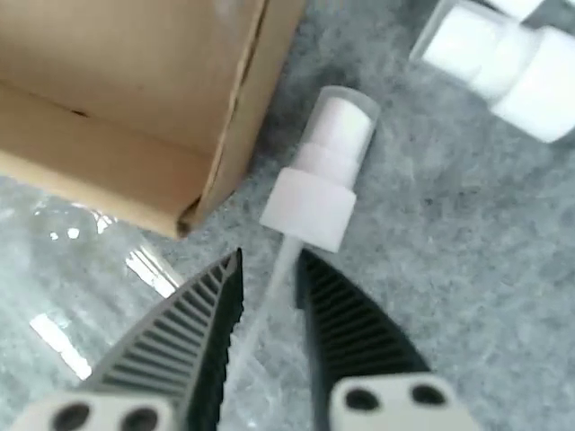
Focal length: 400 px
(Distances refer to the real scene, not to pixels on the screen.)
distance from the spot at (531, 373) to the spot at (473, 388) - 1.8 centimetres.
distance camera to the spot at (351, 142) - 11.2 centimetres.
camera depth of the spot at (471, 179) - 11.7 centimetres.
